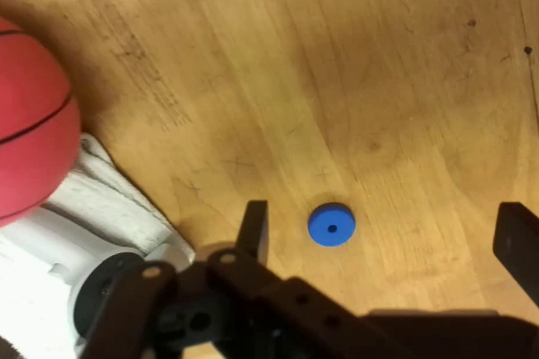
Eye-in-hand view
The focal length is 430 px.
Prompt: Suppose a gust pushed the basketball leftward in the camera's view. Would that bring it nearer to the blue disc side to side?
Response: no

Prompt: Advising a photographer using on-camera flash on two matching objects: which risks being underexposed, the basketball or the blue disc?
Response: the blue disc

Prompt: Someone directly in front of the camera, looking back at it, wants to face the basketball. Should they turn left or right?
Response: right

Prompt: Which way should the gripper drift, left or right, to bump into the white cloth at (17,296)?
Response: left

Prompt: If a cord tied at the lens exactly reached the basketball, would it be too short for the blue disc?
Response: yes

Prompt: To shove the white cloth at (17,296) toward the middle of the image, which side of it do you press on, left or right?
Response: left

